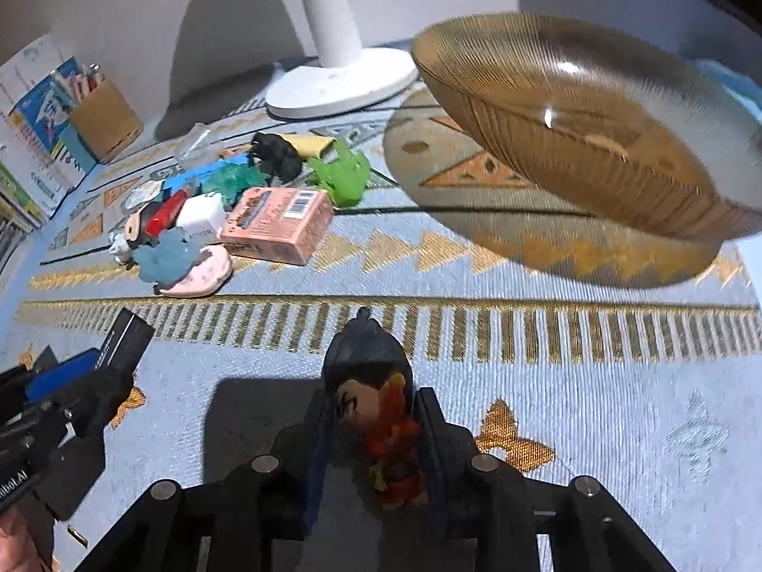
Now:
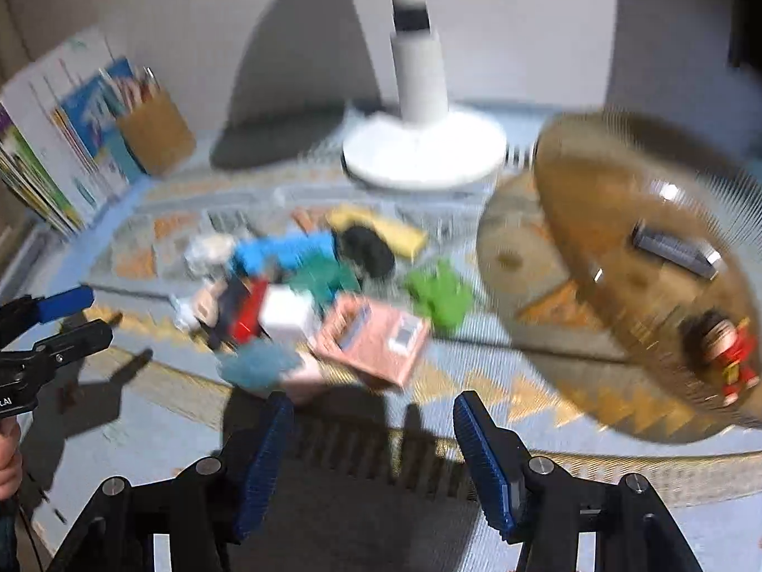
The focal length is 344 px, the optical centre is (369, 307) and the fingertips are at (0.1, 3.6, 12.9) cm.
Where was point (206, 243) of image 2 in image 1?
[142, 190]
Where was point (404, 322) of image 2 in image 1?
[301, 196]
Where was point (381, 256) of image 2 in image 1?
[285, 155]
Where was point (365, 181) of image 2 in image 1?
[285, 116]
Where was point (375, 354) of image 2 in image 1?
[271, 224]
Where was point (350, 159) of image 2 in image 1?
[271, 102]
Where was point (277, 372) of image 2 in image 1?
[188, 266]
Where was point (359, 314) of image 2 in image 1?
[261, 199]
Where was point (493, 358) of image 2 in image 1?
[397, 220]
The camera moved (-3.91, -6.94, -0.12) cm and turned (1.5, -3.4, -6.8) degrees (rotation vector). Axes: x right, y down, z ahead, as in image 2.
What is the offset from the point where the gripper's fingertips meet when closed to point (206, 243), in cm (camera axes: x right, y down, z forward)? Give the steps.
In image 1: (142, 190)
Lens distortion: too large to triangulate
Depth ≈ 26.7 cm
Right of the camera ≈ -13.9 cm
Down from the camera ≈ -5.4 cm
From the fingertips = (right, down, depth) - fingertips = (-13.9, -5.4, 26.7) - (0.1, 3.6, 12.9) = (-14.0, -9.0, 13.8) cm
Between the fingers? no
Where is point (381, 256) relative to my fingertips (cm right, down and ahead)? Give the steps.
In image 1: (285, 155)
Lens distortion: too large to triangulate
Depth ≈ 22.4 cm
Right of the camera = (x - centre x) * depth / focal length = (381 - 369) * 22.4 / 344 = 0.8 cm
Down from the camera = (y - centre y) * depth / focal length = (256 - 307) * 22.4 / 344 = -3.3 cm
From the fingertips = (right, down, depth) - fingertips = (0.8, -3.3, 22.4) - (0.1, 3.6, 12.9) = (0.7, -6.9, 9.5) cm
Between the fingers? no
